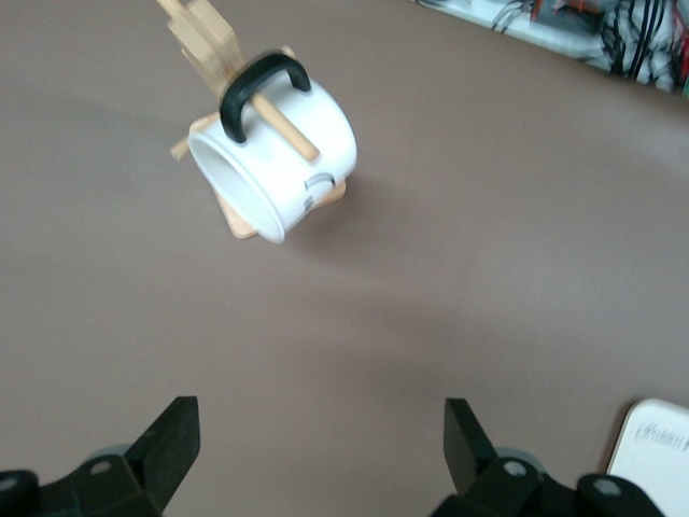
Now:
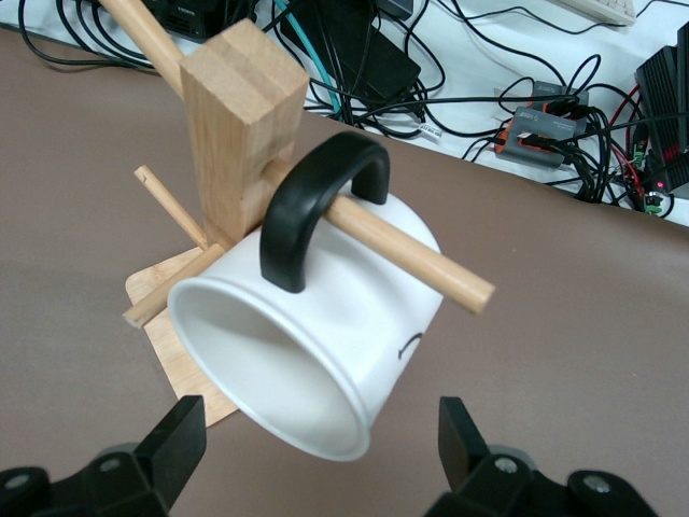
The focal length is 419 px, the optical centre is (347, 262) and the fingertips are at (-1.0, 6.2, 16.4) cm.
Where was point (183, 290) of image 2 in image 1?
[191, 140]
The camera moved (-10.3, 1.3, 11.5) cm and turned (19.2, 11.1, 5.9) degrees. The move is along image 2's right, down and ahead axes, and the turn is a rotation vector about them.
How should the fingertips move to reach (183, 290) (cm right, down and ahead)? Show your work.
In image 1: (191, 140)
Lens distortion: small
Corrected for the turn = (191, 140) rotated by (-19.2, -11.1, -5.9) degrees = (92, 301)
Parallax in x = 92 - 183 = -91 px
Pixels from centre = 92 - 347 = -255 px
Depth = (focal length × move right - pixels from centre × move ahead) / parallax = (419 × (-10.3) - (-255) × 11.5) / (-91) = (-4315.7 - (-2932.5)) / (-91) = -1383.2 / (-91) = 15.2 cm
Right of the camera = (x - centre x) × depth / focal length = (183 - 347) × 15.2 / 419 = -5.9 cm
Down from the camera = (y - centre y) × depth / focal length = (290 - 262) × 15.2 / 419 = 1.0 cm
Offset = (right, down, depth) - fingertips = (-5.9, 1.0, 15.2) - (-1.0, 6.2, 16.4) = (-4.9, -5.2, -1.2) cm
Would the fingertips close on that exact spot? no
